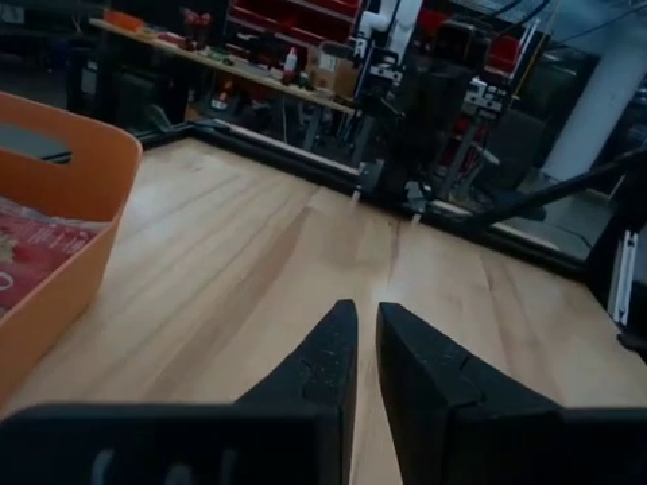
Estimate the camera's range to pixel (124,53).

300.5 centimeters

Compare pixel (165,310) with pixel (604,266): which one is closer to the camera?

pixel (165,310)

At what distance from the camera does pixel (204,61) appear?

292.1 centimeters

